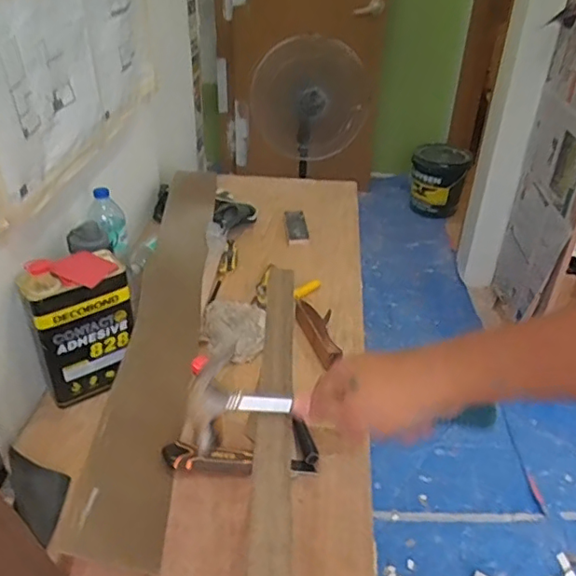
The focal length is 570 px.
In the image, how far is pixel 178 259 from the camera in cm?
131.2

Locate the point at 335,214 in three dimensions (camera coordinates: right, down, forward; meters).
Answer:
(0.136, -0.211, 1.639)

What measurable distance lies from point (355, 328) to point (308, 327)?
0.327 ft

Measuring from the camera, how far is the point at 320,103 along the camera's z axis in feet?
6.96

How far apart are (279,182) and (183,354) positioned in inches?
32.45

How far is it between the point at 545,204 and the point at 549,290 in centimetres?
27.3

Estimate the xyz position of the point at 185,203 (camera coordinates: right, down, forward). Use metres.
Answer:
(-0.273, -0.223, 1.504)

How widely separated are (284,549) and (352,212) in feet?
4.41

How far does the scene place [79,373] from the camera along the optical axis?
0.98 m

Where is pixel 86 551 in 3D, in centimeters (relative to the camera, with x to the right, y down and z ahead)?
(-26.2, 34.2, 73.7)

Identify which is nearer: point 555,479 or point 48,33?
point 48,33

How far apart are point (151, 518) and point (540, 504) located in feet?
3.79

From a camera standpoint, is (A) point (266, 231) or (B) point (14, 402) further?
(A) point (266, 231)

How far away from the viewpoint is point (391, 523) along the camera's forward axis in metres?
1.48

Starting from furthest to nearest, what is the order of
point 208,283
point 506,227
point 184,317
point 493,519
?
point 506,227 > point 493,519 > point 208,283 > point 184,317

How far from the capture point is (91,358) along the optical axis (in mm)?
985

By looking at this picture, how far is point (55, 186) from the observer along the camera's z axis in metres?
0.98

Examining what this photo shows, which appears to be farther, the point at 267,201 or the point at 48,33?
the point at 267,201

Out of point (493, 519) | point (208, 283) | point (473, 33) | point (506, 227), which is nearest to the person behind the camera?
point (208, 283)

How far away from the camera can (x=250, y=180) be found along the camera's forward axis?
5.616ft

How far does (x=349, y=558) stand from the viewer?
78.3 cm

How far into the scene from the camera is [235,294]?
1315mm

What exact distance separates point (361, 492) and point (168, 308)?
0.53 meters
